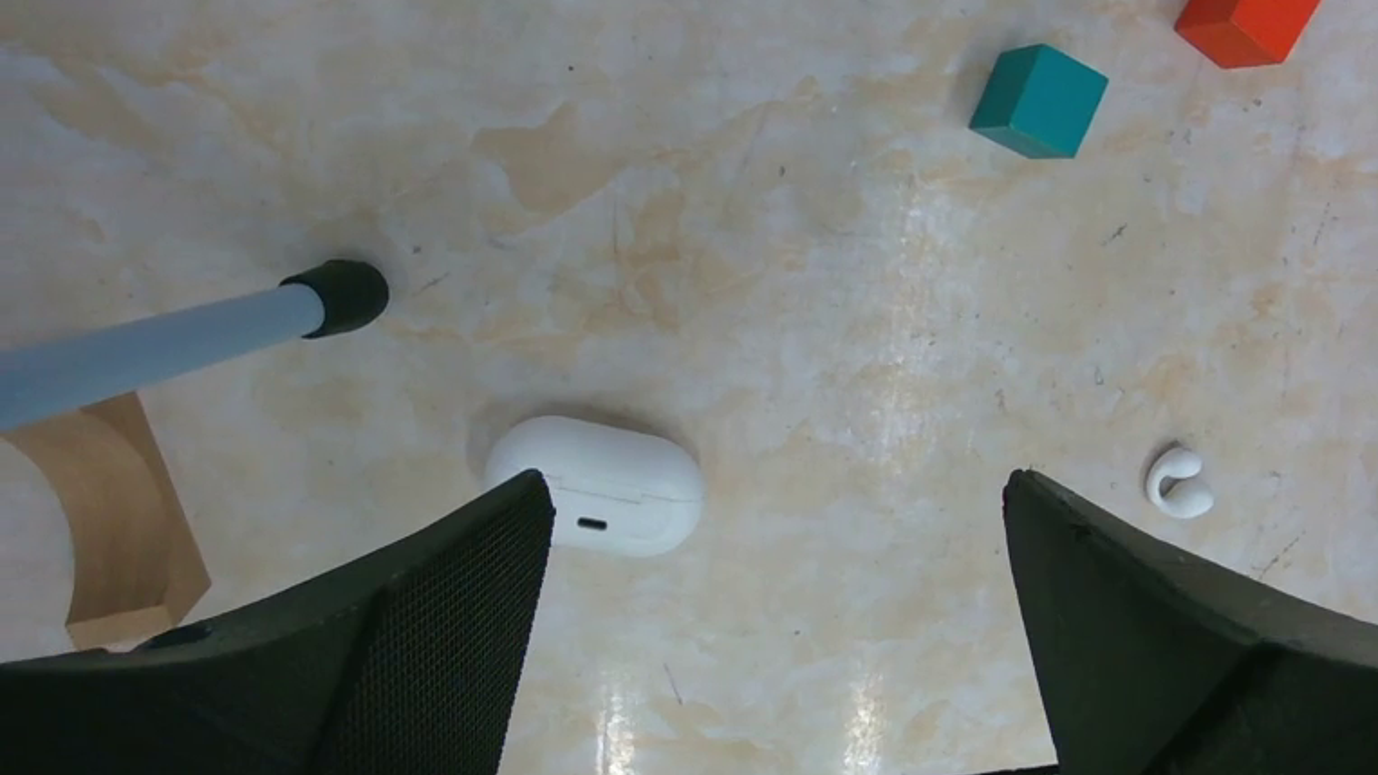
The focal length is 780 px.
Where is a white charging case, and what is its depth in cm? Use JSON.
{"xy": [623, 479], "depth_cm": 23.6}
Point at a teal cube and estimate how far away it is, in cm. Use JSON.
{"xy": [1044, 91], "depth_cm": 22.4}
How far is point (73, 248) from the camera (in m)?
0.207
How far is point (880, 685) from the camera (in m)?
0.308
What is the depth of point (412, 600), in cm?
9.1
